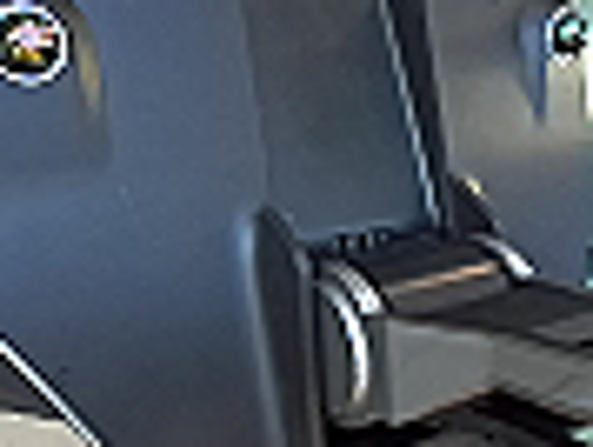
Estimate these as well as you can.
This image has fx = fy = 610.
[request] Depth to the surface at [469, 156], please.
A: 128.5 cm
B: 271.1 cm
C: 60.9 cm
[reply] C: 60.9 cm
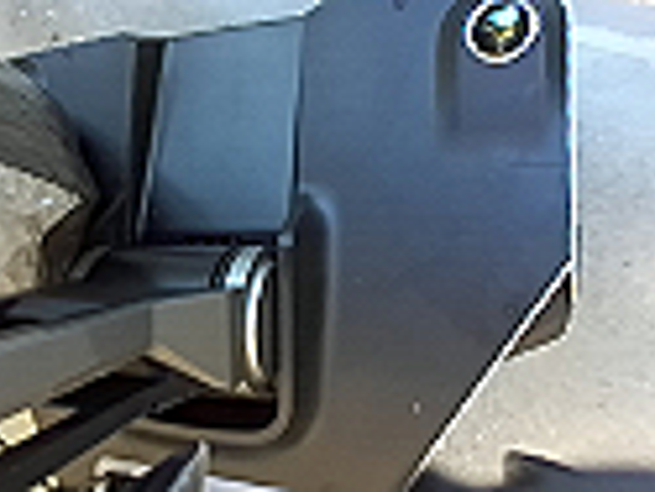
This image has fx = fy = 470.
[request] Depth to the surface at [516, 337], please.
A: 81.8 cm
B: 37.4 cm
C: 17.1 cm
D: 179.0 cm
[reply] B: 37.4 cm
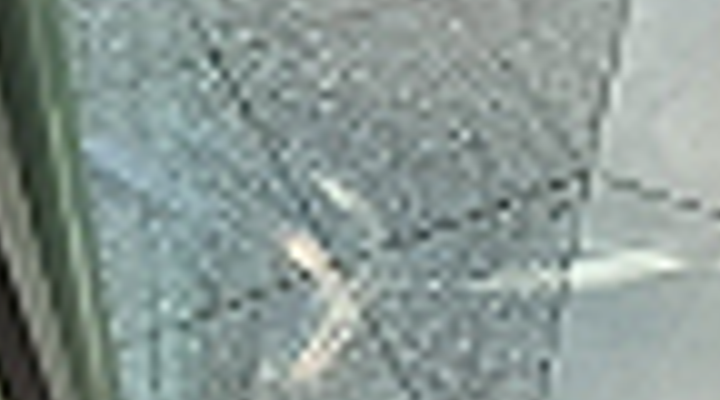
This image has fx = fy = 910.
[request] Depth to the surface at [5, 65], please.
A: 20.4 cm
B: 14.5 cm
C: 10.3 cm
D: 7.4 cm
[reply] A: 20.4 cm
